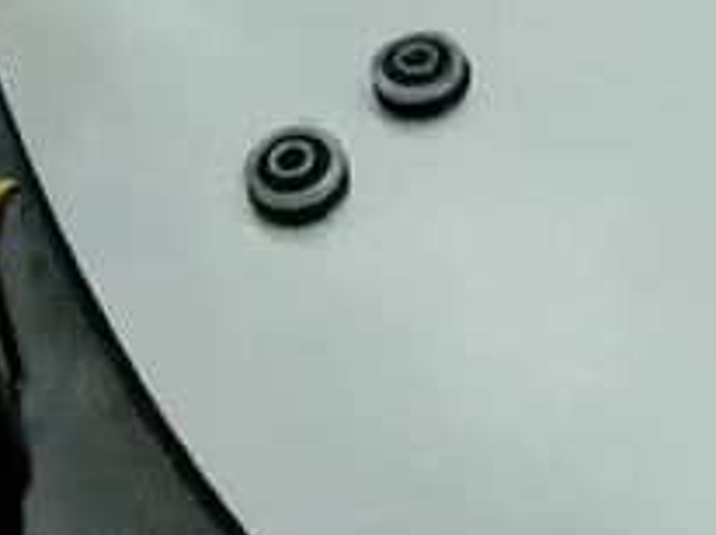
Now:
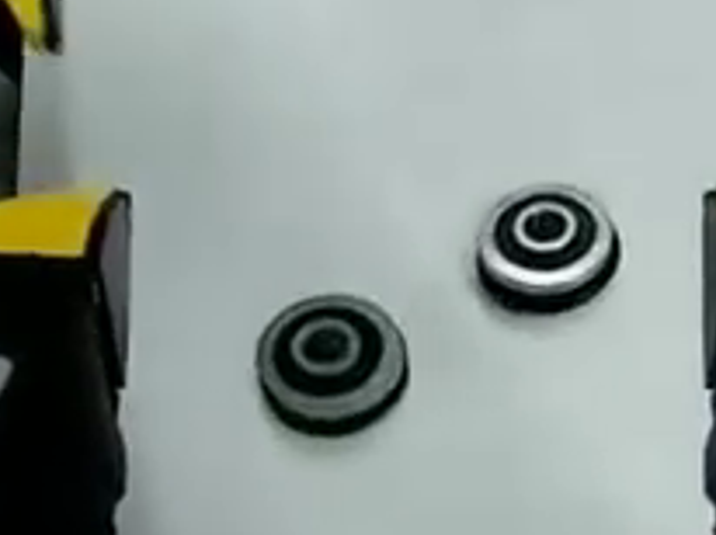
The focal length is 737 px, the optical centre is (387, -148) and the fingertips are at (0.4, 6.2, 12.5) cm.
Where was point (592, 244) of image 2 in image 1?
[450, 67]
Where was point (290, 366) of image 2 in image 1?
[268, 174]
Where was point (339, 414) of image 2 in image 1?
[305, 204]
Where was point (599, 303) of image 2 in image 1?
[461, 108]
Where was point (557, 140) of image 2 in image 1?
[413, 6]
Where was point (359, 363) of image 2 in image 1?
[314, 167]
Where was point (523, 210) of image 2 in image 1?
[400, 50]
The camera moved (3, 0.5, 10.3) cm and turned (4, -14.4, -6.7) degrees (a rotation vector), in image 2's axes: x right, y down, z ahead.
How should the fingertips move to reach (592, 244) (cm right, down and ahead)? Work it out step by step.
Match in image 1: (450, 67)
Lens distortion: too large to triangulate
Depth ≈ 18.7 cm
Right of the camera ≈ 6.0 cm
Down from the camera ≈ 11.4 cm
Offset = (right, down, depth) − fingertips = (6.0, 11.4, 18.7) − (0.4, 6.2, 12.5) = (5.6, 5.2, 6.2) cm
Is that point where the fingertips would close? no
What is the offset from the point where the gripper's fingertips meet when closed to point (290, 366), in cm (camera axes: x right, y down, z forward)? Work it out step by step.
Match in image 1: (268, 174)
Lens distortion: too large to triangulate
Depth ≈ 16.2 cm
Right of the camera ≈ -2.6 cm
Down from the camera ≈ 13.8 cm
Offset = (right, down, depth) − fingertips = (-2.6, 13.8, 16.2) − (0.4, 6.2, 12.5) = (-3.0, 7.6, 3.7) cm
Is that point where the fingertips would close? no
